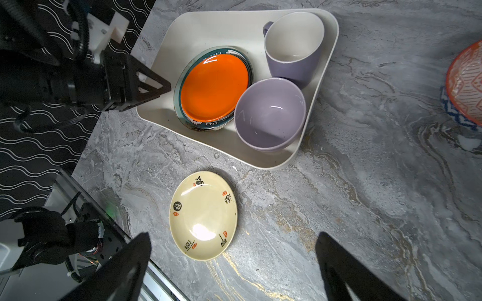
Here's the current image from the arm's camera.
Prompt: How far is it, along the gripper's heading, from the fingertips to the lavender bowl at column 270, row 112? I need it in mm. Answer in JSON.
Response: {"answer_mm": 245}

Prompt: How far is it, along the gripper's heading, from the fingertips to the lavender mug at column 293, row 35? I need it in mm. Answer in JSON.
Response: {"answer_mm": 279}

Prompt: How far is it, along the gripper's heading, from the fingertips to the cream plate at column 203, row 211? I need it in mm. Answer in JSON.
Response: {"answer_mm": 188}

Prompt: How far is it, along the gripper's heading, from the fingertips to the orange plate at column 213, row 88? I need it in mm. Answer in JSON.
Response: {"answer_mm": 337}

Prompt: Sideways distance, fingertips to the lavender mug? I need it in mm. Answer in JSON. Positive means right.
Response: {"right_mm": 111}

